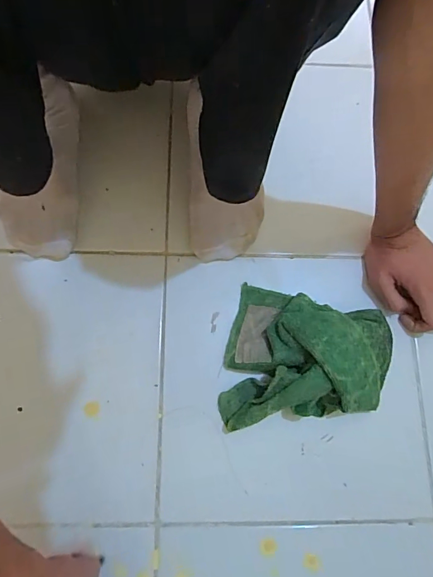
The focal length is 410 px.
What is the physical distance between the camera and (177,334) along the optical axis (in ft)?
1.58

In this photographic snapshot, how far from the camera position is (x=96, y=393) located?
461mm

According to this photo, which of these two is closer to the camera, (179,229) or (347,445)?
(347,445)

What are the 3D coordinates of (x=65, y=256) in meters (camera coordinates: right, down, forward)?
(-0.181, -0.038, 0.494)

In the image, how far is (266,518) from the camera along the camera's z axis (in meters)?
0.44

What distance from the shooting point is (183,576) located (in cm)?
41.6

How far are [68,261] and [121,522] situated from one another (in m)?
0.29

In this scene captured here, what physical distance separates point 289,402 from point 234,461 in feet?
0.31

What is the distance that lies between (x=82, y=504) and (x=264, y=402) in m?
0.21

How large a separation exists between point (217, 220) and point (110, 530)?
355 mm

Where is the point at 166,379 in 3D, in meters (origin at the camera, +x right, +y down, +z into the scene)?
(-0.057, 0.103, 0.468)

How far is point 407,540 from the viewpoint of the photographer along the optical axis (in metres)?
0.43

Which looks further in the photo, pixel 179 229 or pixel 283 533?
pixel 179 229

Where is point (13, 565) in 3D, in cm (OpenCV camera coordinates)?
(-13.9, 19.0, 28.2)

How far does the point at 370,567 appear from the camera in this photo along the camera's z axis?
1.389 ft

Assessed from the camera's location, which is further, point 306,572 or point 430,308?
point 430,308

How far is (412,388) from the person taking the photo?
480 mm

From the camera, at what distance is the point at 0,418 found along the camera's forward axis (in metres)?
0.45

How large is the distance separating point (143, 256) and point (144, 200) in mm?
76

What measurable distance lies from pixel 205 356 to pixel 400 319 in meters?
0.24

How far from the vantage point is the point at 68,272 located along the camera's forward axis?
1.631 feet
